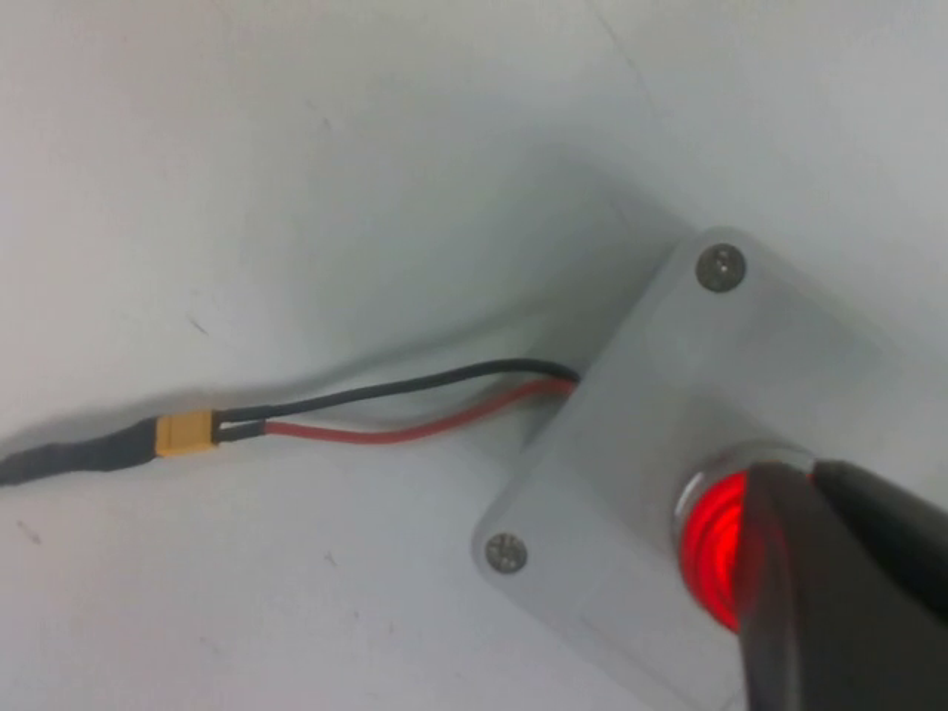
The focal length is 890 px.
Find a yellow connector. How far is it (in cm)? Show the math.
Position in the image: (187, 433)
Endpoints: (181, 413), (186, 454)
Size in pixels = sqrt((186 - 181)^2 + (454 - 413)^2) = 41 px
Actual size: about 1.0 cm
Distance from the camera = focal length * actual size / size in pixels = 890 * 1.0 / 41 = 21.7 cm
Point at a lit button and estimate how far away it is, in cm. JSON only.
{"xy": [714, 538], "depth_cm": 12.7}
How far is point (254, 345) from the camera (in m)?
0.22
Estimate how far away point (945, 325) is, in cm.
18.9
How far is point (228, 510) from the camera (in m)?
0.23
